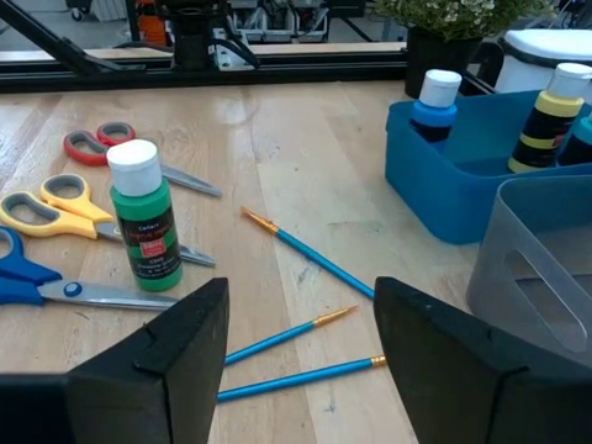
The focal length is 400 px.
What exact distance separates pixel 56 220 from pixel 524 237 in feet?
1.026

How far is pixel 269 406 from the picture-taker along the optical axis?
0.684 feet

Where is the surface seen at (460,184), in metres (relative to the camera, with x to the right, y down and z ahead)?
(0.110, -0.025, 0.281)

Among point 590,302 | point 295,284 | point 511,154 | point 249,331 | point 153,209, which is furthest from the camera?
point 511,154

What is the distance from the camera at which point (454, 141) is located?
399 millimetres

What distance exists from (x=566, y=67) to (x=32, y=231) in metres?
0.451

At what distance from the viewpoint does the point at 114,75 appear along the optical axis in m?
0.515

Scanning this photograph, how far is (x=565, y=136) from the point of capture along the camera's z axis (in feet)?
1.211

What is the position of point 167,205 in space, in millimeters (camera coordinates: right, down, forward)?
(-76, -10, 229)

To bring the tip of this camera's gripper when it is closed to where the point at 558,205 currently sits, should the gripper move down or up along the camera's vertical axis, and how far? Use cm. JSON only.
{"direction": "up", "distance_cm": 3.1}

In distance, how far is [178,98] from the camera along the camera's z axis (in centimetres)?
51.0

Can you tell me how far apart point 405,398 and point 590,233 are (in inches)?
12.89

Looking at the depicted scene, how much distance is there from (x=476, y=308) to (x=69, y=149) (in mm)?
381

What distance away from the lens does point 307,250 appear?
0.972ft

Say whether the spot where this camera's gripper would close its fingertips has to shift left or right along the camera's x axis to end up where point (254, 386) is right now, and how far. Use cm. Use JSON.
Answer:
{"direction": "left", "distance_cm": 2.4}

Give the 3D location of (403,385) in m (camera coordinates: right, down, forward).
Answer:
(0.024, 0.037, 0.091)

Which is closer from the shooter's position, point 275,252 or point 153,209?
point 153,209

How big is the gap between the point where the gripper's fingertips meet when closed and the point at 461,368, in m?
0.048

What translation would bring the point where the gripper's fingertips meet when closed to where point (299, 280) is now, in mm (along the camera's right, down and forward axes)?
(0, 21, 170)

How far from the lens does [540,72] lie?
1664mm

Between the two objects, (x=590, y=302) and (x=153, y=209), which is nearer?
(x=590, y=302)

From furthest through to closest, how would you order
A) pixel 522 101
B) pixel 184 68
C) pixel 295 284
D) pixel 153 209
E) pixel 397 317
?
pixel 184 68, pixel 522 101, pixel 295 284, pixel 153 209, pixel 397 317

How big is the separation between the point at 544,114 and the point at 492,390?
1.222ft

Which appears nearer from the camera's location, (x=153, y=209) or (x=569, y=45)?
(x=153, y=209)

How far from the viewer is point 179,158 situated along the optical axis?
1.302 feet

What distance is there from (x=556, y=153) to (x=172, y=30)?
464 millimetres

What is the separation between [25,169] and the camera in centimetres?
36.3
